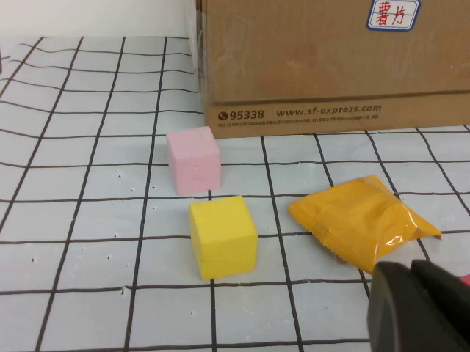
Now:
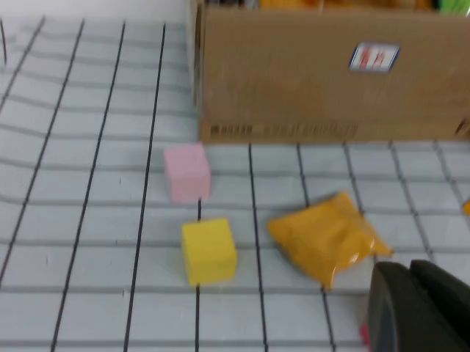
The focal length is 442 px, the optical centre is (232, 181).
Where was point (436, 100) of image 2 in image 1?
[465, 69]
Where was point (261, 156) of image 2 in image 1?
[275, 146]
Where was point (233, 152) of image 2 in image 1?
[244, 143]
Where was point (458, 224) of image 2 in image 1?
out of view
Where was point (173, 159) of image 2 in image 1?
[178, 142]
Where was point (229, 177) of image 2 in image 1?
[242, 167]
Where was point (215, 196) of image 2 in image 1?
[227, 186]
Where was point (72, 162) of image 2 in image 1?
[66, 160]
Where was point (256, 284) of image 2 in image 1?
[282, 275]
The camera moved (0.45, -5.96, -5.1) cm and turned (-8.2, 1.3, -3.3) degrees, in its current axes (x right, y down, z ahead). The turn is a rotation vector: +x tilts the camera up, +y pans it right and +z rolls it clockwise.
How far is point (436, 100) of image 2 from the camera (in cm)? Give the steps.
Match in image 1: (465, 69)
Lens distortion: small
With the camera's turn undone = (465, 69) rotated by (8.2, -1.3, 3.3) degrees = (471, 15)
Shift in y = 15 - 100 = -85 px
Pixels from centre = 15 - 181 = -166 px
Depth = (focal length * move down - pixels from centre * move ahead) / shift = (442 * (-5.96) - (-166) * (-5.1)) / (-85) = (-2634.32 - 846.6) / (-85) = -3480.92 / (-85) = 41.0 cm
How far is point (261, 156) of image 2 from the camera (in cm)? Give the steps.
Match in image 1: (275, 146)
Lens distortion: small
With the camera's turn undone = (275, 146) rotated by (8.2, -1.3, 3.3) degrees = (270, 84)
Shift in y = 84 - 156 = -72 px
Pixels from centre = 84 - 181 = -97 px
Depth = (focal length * move down - pixels from centre * move ahead) / shift = (442 * (-5.96) - (-97) * (-5.1)) / (-72) = (-2634.32 - 494.7) / (-72) = -3129.02 / (-72) = 43.5 cm
